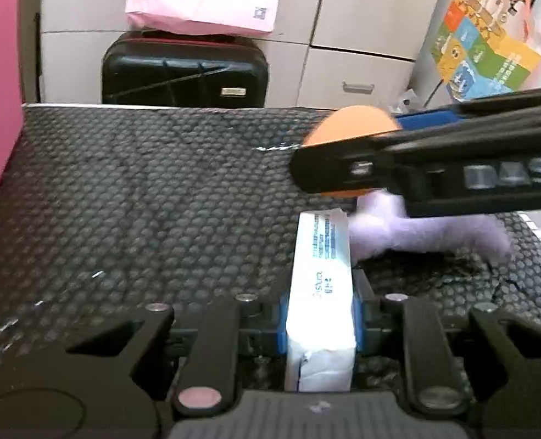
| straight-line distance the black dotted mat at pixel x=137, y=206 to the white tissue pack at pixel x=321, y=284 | 135 mm |
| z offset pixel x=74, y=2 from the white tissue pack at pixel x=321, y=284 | 659 mm |
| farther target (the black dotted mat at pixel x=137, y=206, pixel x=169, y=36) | pixel x=169, y=36 |
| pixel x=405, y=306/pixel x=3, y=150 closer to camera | pixel x=405, y=306 |
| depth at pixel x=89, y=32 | 835 mm |
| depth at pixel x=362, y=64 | 1064 mm |
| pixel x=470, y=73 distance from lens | 708 mm |
